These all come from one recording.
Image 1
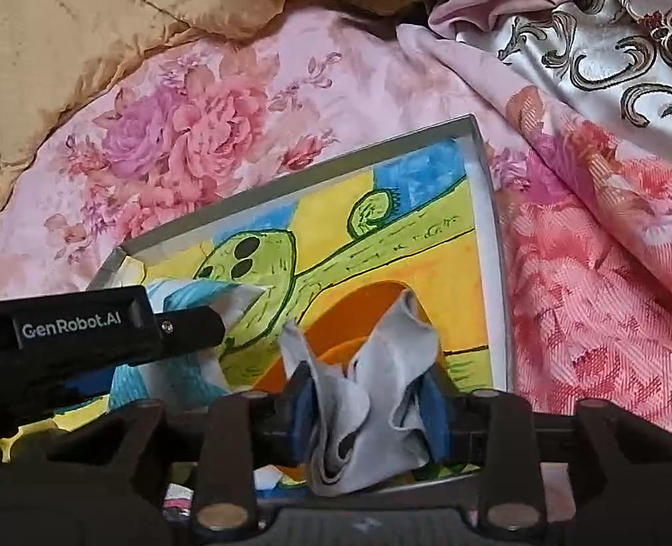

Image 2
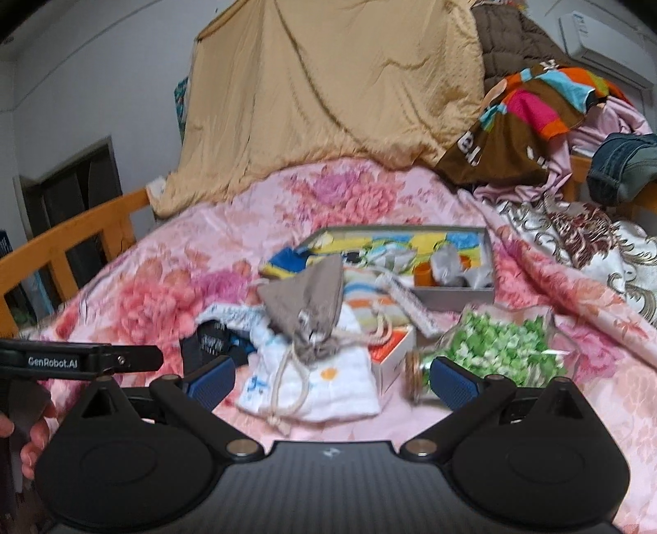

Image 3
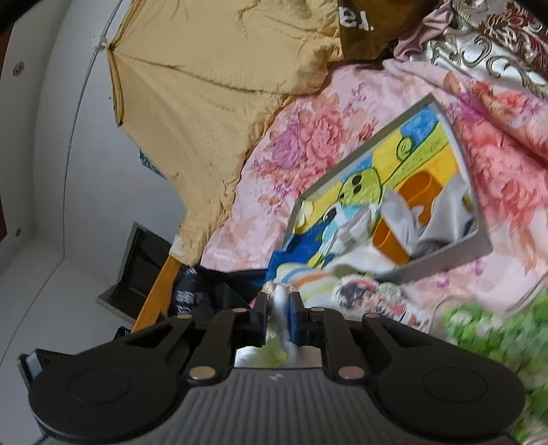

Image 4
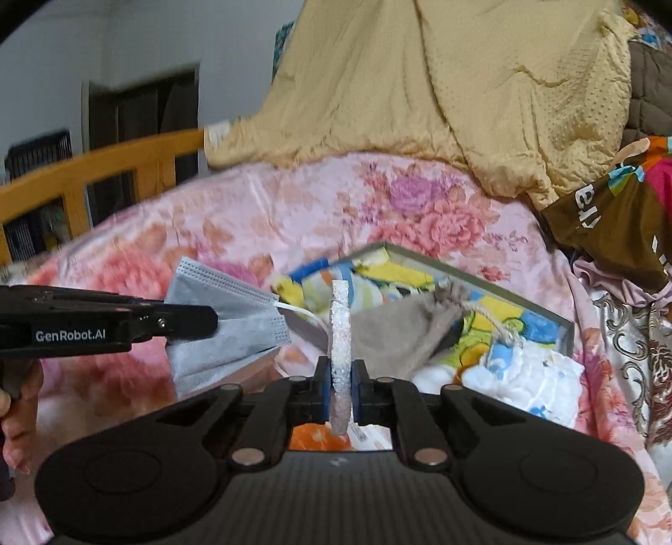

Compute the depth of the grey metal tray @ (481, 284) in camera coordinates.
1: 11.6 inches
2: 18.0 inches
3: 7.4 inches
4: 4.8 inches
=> 2: 18.0 inches
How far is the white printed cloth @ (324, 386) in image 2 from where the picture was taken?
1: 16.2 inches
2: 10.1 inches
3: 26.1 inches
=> 2: 10.1 inches
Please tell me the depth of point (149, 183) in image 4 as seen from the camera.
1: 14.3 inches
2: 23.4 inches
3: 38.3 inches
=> 2: 23.4 inches
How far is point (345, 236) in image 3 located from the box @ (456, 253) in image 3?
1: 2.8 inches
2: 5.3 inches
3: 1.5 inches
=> 2: 5.3 inches
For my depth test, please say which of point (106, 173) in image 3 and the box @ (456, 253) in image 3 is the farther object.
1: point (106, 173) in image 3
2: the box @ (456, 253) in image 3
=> 1: point (106, 173) in image 3
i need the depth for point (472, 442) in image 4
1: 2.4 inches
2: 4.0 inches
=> 1: 2.4 inches
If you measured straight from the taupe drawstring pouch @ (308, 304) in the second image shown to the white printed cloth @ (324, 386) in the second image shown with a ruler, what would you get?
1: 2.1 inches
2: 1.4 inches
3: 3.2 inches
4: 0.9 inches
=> 3: 3.2 inches
